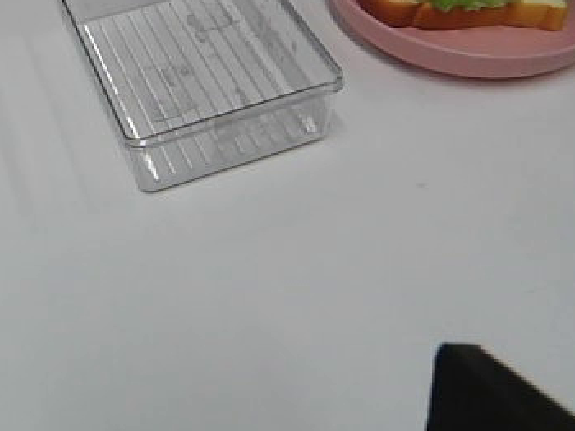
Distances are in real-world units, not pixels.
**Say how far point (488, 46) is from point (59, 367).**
~348 mm

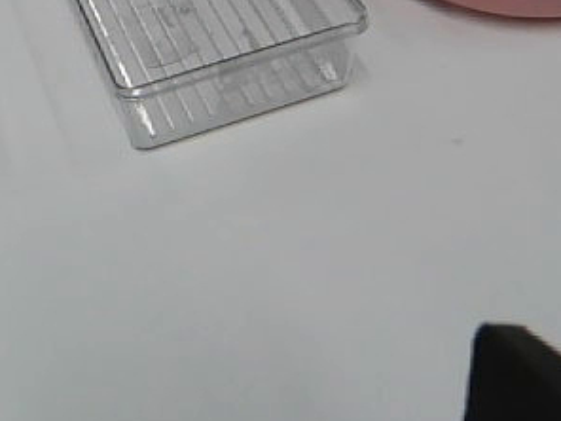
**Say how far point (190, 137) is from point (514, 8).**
~193 mm

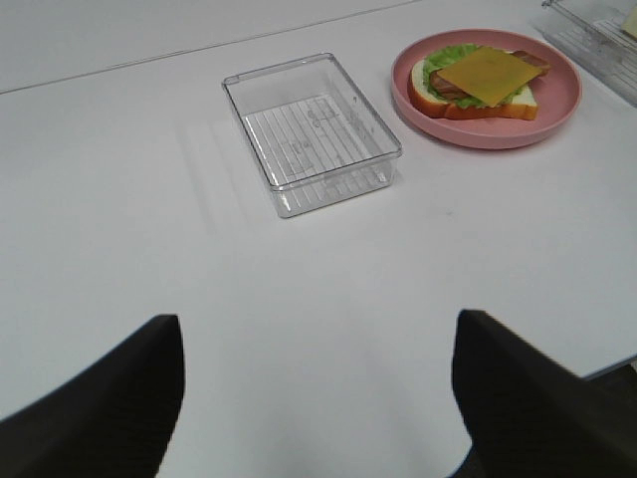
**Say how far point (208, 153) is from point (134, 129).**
~102 mm

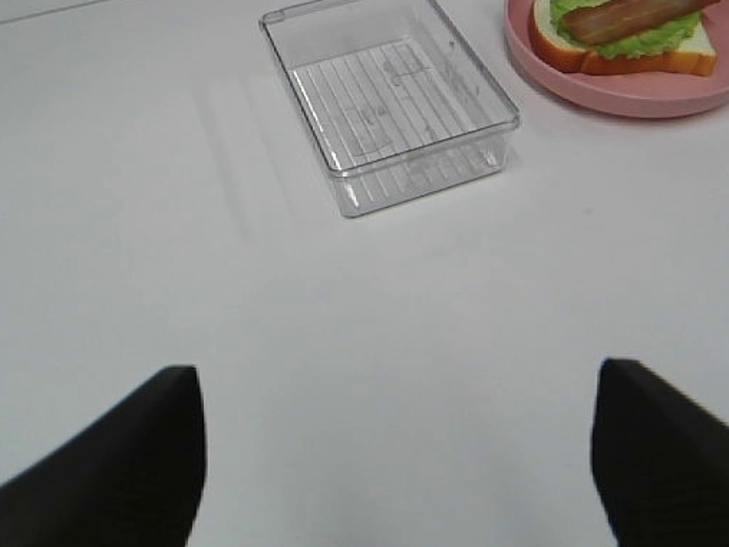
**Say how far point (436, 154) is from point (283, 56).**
~188 mm

